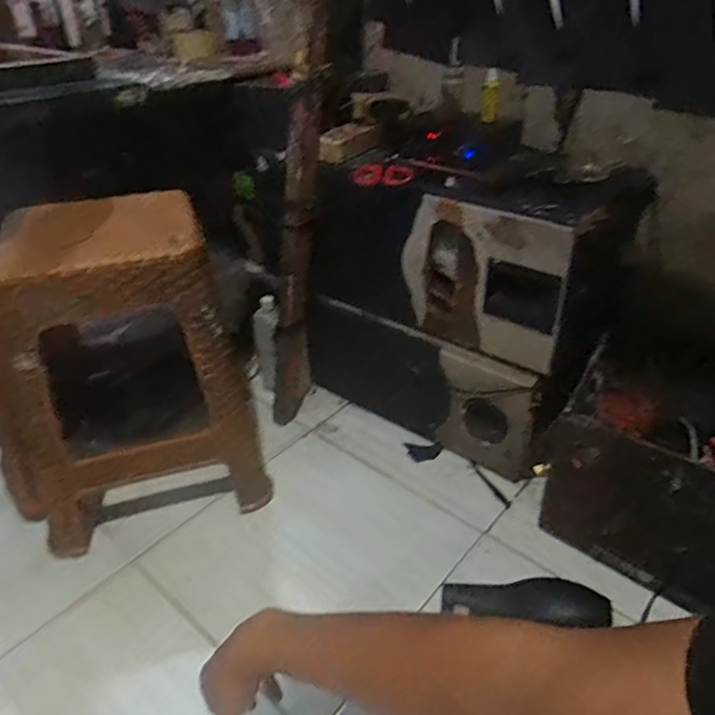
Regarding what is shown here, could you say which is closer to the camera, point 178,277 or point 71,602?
point 178,277

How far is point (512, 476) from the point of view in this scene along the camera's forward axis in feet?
3.441

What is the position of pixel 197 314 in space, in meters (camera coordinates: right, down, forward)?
(-0.225, -0.060, 0.806)

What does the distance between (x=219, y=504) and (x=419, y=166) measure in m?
0.665

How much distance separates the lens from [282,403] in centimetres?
121.3

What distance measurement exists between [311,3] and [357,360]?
2.115 feet

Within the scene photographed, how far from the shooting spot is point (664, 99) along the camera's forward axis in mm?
793

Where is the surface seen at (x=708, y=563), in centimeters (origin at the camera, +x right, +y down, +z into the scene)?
(54.2, 31.8, 89.7)

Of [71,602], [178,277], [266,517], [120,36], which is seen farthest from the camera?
[120,36]

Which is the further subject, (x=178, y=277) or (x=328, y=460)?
(x=328, y=460)

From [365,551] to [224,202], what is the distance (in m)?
1.067

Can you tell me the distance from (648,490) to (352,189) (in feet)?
2.105

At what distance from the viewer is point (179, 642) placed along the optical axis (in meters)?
0.814

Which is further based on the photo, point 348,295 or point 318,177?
point 348,295

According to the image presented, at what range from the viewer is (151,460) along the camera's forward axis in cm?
93.5

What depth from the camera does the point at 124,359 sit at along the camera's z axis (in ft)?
3.856

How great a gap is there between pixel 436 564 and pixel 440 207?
563 millimetres

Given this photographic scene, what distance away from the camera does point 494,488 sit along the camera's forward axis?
1.043 metres

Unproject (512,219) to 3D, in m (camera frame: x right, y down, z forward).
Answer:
(0.218, -0.194, 0.806)

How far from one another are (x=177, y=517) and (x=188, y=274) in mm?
446

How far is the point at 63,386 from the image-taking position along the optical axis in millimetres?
1150

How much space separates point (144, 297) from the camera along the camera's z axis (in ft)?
2.541

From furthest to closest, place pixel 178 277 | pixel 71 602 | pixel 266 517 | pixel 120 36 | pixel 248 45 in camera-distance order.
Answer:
pixel 120 36 → pixel 248 45 → pixel 266 517 → pixel 71 602 → pixel 178 277
